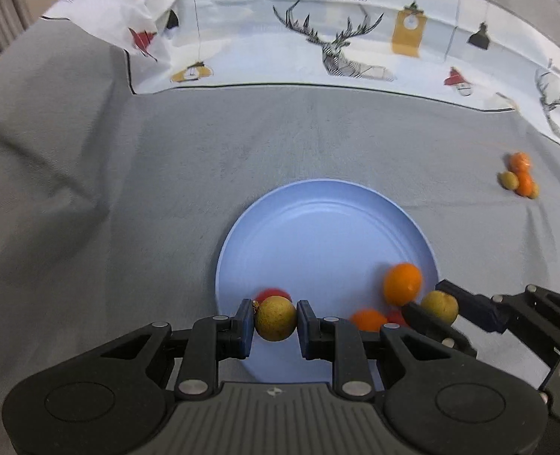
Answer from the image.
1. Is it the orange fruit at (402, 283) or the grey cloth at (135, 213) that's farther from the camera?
the grey cloth
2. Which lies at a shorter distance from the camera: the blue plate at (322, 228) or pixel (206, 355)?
pixel (206, 355)
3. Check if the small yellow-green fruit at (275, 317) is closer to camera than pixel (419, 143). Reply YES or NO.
YES
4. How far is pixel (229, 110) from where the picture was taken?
~32.6cm
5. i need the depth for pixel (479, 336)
~21.1cm
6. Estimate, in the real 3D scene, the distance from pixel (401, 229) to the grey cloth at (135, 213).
~26.2cm
